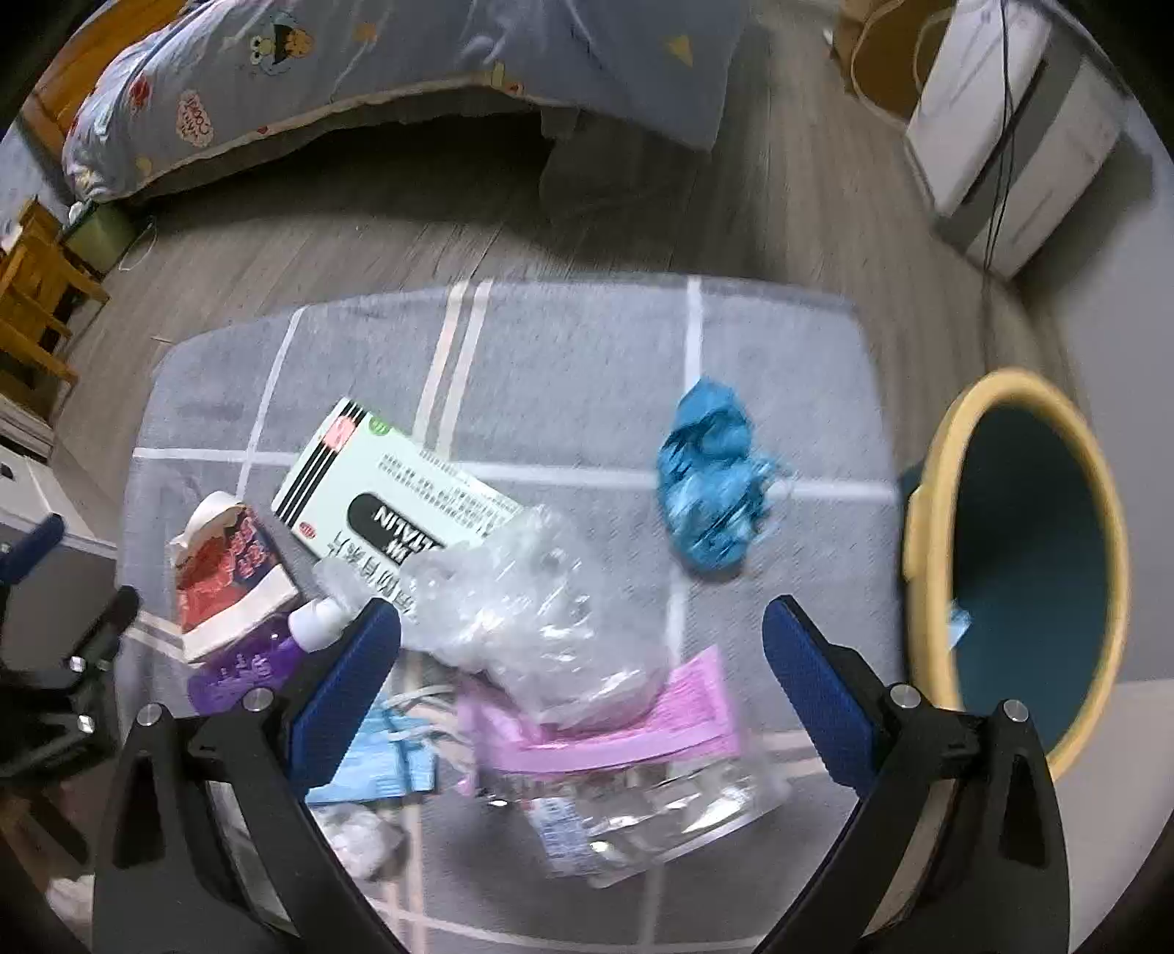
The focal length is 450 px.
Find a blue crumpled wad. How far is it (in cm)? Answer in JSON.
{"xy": [712, 470], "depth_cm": 17.9}
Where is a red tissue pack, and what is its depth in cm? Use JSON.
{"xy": [219, 573], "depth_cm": 18.1}
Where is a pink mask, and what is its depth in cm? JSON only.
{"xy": [667, 732], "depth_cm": 14.5}
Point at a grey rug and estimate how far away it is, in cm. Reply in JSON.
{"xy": [573, 352], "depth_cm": 22.3}
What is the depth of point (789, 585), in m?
0.184
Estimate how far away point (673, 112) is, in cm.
35.8
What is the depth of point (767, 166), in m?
0.597
